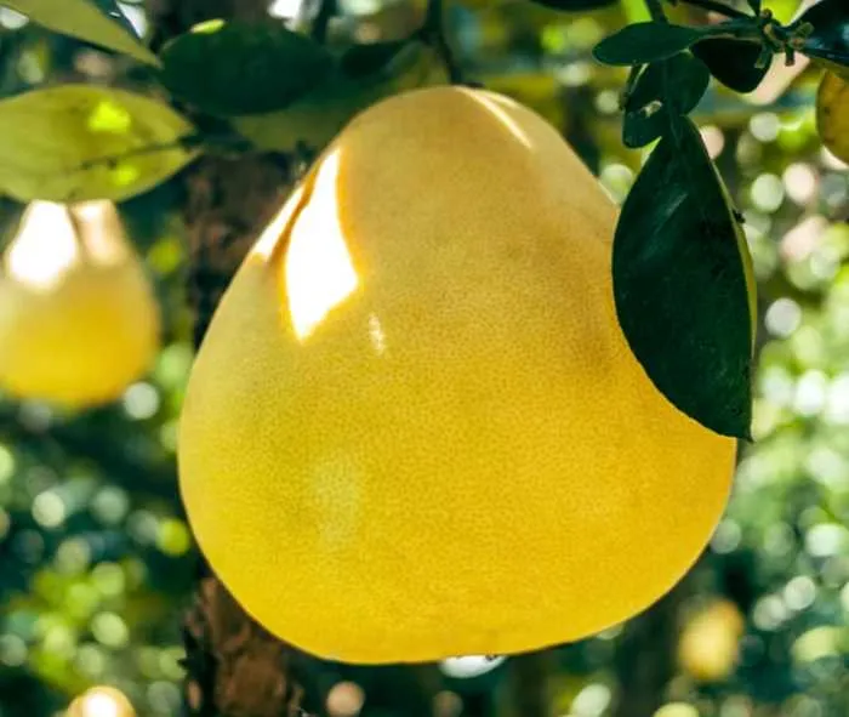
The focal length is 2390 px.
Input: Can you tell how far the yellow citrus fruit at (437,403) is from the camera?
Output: 704 mm
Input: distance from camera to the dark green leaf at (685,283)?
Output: 688 mm
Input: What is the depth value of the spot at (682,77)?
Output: 708 mm
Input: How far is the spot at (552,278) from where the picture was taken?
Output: 734 mm
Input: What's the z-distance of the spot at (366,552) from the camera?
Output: 711 mm
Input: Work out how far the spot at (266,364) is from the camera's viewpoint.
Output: 736 mm
